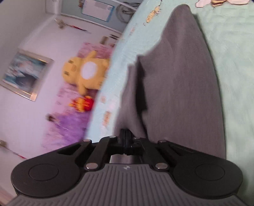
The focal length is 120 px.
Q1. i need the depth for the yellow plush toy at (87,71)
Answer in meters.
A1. 1.262

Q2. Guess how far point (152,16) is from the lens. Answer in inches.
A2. 15.1

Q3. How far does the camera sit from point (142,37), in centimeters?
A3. 39.5

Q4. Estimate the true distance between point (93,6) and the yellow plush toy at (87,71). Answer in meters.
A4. 1.523

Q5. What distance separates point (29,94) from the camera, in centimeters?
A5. 126.0

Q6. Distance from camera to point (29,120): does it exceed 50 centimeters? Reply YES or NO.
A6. YES

